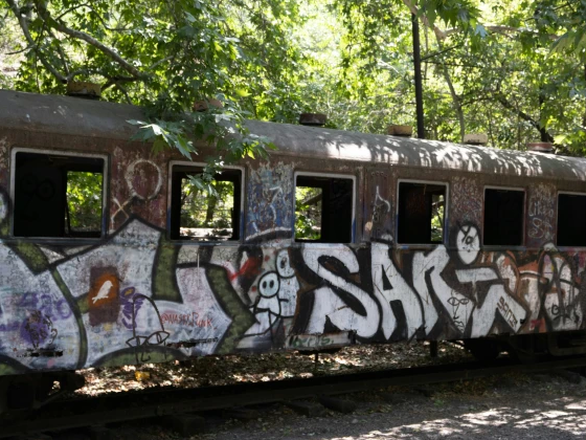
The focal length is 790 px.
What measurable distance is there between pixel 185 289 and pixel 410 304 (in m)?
2.73

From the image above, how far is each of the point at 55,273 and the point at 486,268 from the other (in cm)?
511

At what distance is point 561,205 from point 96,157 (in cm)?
662

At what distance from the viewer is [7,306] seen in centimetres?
598

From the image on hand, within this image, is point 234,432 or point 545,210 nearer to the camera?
point 234,432

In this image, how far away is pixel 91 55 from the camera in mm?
12036

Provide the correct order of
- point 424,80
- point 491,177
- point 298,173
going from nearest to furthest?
point 298,173 < point 491,177 < point 424,80

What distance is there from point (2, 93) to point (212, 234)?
3242mm

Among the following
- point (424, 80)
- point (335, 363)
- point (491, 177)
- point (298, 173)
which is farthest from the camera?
point (424, 80)

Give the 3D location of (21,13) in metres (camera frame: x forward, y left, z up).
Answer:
(10.81, 3.72, 2.83)

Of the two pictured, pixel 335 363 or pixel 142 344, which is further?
pixel 335 363

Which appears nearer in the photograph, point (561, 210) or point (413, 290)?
point (413, 290)

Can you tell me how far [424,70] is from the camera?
55.4 feet

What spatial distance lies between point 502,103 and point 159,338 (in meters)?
11.3

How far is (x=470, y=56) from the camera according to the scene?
15157 mm

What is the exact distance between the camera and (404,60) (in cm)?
1745

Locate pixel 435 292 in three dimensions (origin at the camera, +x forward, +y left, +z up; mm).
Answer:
(8762, -1568, -799)

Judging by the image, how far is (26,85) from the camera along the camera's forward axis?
11724mm

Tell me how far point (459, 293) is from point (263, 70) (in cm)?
566

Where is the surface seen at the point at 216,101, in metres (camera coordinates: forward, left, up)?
(7.25, 0.70, 1.08)

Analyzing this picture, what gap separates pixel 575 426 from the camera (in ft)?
24.8

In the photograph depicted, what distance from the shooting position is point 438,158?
8863 mm

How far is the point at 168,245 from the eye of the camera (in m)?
6.88
